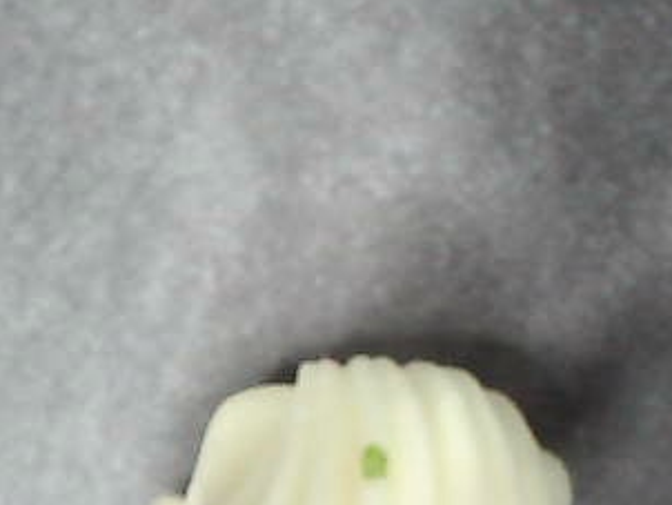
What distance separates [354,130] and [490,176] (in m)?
0.018

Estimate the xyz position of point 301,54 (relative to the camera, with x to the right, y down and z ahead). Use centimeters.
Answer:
(-0.4, -2.4, 12.7)

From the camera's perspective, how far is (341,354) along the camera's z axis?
0.130 m

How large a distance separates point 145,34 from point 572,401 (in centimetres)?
7.1

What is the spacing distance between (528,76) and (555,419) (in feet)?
0.144

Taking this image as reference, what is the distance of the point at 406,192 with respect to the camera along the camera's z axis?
12.8 cm

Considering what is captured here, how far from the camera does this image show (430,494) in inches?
4.08

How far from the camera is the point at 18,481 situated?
0.443 ft

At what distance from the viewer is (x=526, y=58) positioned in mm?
125

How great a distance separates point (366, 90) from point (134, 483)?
0.060 meters

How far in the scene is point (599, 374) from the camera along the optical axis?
0.128m

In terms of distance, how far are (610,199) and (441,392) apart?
35 mm

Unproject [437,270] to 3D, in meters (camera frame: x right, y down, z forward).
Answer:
(0.013, 0.002, 0.128)

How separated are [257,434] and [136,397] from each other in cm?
2.5

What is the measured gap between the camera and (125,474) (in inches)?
5.27

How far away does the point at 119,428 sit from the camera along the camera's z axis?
0.133 metres

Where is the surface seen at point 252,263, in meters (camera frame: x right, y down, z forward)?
(-0.011, 0.001, 0.130)

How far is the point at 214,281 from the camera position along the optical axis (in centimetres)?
13.0
